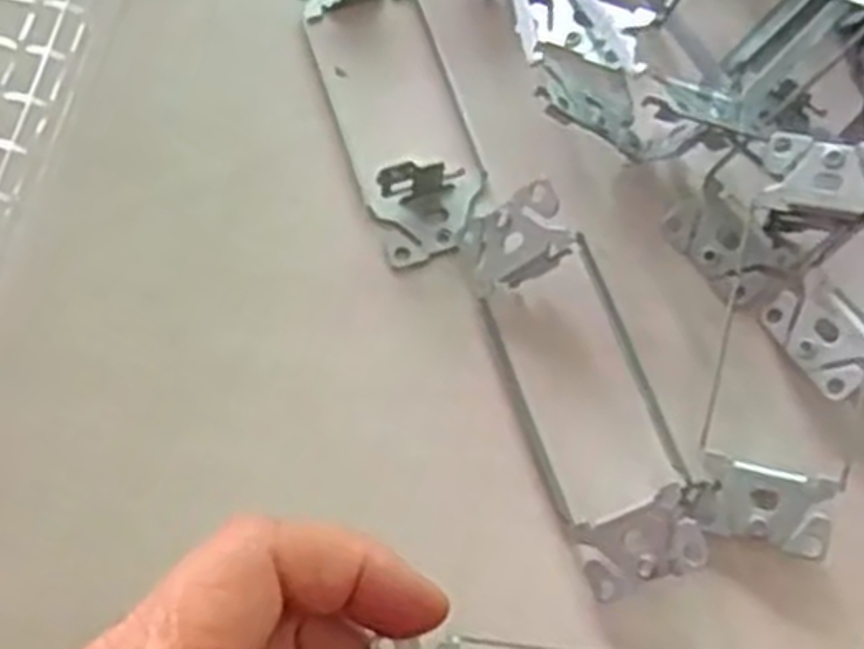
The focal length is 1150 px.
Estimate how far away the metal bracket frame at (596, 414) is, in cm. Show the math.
Opposite edges: (500, 204), (663, 578)
Physical span: about 10.6 cm
Span in the image = sqrt((663 - 500)^2 + (578 - 204)^2) = 408 px
Distance = focal length * physical span / span in the image = 1150 * 10.6 / 408 = 29.9 cm
